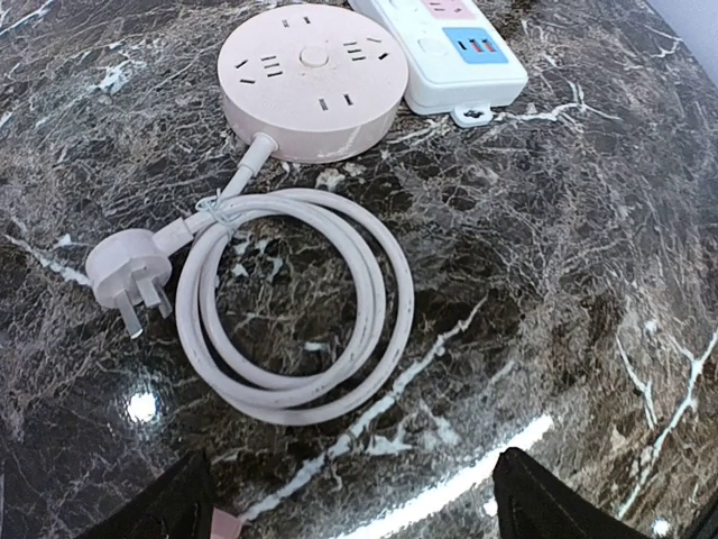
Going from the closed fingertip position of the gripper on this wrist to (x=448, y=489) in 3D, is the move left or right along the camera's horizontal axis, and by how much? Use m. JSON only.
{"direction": "right", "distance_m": 0.044}

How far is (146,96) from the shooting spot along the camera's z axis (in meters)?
0.191

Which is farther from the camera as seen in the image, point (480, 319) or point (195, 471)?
point (480, 319)

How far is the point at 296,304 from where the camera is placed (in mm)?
172

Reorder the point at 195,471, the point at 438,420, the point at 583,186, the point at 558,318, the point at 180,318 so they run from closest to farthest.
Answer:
the point at 195,471 → the point at 180,318 → the point at 438,420 → the point at 558,318 → the point at 583,186

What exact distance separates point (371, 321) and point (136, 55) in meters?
0.224

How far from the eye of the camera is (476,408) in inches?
6.70

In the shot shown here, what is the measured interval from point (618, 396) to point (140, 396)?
25.7 cm

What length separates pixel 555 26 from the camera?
273 millimetres

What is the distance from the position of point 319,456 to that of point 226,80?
0.595ft

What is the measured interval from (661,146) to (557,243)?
190mm

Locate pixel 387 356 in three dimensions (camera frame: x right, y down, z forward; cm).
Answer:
(1.6, 3.7, 16.5)

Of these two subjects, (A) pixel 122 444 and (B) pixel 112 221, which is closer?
(A) pixel 122 444

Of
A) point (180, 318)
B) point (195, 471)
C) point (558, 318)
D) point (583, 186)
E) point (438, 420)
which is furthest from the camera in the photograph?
point (583, 186)

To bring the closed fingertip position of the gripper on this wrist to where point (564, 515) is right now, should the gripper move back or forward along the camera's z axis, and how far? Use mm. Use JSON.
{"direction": "back", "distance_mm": 34}

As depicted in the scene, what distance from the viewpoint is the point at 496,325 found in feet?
0.601

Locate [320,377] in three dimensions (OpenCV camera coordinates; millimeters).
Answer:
(-12, 43, 152)

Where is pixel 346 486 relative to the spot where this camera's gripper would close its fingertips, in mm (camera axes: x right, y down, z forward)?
(-4, 42, 60)

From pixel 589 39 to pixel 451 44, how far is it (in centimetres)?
21.5

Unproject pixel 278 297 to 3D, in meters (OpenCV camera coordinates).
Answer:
(-0.032, 0.012, 0.172)

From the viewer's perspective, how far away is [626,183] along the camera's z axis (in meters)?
0.228

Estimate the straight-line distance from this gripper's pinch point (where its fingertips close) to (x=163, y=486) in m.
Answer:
0.050

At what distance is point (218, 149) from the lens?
0.616ft

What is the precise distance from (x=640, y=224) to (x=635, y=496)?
0.609 ft

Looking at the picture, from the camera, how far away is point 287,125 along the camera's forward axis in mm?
164

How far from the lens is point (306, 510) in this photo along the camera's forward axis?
14.7 centimetres
